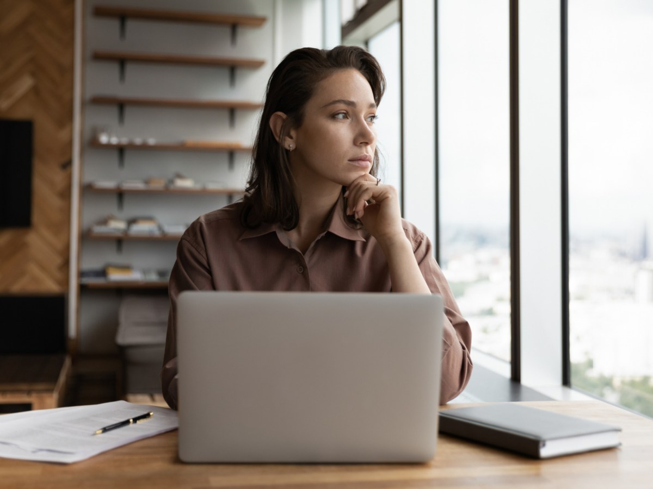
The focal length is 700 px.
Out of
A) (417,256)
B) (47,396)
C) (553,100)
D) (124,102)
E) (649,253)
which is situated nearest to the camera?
(417,256)

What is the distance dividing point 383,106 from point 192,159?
1.82 metres

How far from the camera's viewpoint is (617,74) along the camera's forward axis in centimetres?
233

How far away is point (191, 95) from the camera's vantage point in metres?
5.64

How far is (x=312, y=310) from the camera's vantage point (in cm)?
86

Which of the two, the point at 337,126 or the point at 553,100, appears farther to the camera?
the point at 553,100

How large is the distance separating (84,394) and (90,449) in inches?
153

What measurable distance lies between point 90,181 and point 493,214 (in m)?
3.48

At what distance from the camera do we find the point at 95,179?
5.48 m

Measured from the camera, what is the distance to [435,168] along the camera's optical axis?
12.9 feet

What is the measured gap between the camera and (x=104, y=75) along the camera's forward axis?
5.47m

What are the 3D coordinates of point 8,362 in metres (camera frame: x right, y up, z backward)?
(-1.98, -0.74, -4.38)

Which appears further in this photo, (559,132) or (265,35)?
(265,35)

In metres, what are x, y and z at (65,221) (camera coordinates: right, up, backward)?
(-1.99, 0.18, -5.34)

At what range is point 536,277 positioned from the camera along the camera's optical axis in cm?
268

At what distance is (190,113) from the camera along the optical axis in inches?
222

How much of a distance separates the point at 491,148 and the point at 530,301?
0.85 metres

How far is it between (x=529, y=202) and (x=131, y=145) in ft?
11.5

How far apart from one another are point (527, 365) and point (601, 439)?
5.84 ft

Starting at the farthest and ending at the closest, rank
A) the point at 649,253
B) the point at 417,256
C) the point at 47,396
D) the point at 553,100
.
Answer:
the point at 47,396, the point at 553,100, the point at 649,253, the point at 417,256

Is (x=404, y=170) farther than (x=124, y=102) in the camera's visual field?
No

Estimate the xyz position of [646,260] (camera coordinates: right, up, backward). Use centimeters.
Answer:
(99, -5, -216)

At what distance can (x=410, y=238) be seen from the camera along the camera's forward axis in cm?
168
